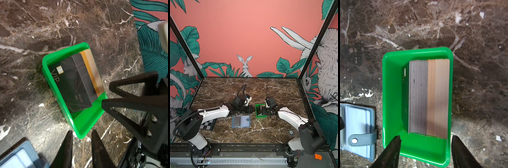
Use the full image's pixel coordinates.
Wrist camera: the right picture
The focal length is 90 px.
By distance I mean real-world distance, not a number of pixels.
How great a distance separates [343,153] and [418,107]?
10.30 inches

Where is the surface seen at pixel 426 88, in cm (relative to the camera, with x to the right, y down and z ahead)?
(0.3, 0.5, 11.1)

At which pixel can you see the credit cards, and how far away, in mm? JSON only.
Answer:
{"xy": [428, 95], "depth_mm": 110}

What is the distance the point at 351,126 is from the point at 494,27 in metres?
0.308

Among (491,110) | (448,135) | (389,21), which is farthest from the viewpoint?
(389,21)

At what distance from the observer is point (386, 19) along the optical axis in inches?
7.09

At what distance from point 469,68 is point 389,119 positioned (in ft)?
0.439

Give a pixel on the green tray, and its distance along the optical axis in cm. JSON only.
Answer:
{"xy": [393, 87], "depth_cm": 14.5}

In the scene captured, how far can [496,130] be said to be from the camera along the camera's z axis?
0.124m

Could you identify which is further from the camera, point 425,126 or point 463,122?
point 463,122

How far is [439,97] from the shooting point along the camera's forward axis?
0.106 m

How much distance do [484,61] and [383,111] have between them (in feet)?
0.505

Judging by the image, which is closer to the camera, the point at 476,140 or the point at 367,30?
the point at 476,140

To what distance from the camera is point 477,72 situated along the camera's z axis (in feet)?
0.431

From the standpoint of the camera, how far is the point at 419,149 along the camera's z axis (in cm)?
12.8

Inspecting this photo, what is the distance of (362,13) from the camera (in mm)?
200

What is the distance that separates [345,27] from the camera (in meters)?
0.218

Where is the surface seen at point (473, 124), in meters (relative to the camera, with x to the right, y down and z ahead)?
(0.071, 0.055, 0.133)

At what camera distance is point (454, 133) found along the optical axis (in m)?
0.142
